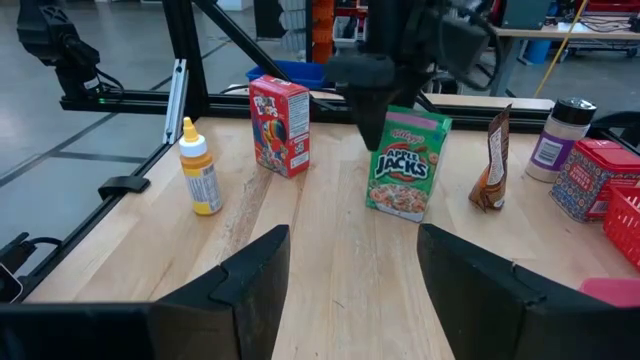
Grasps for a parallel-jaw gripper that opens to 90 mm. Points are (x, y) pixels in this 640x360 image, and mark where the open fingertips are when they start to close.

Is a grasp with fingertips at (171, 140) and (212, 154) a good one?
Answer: Yes

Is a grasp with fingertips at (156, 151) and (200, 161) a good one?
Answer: No

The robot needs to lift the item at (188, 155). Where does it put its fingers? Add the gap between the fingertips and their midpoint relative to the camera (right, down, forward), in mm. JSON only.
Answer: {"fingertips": [[167, 140], [216, 154]], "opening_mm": 68, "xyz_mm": [-141, -38, 349]}

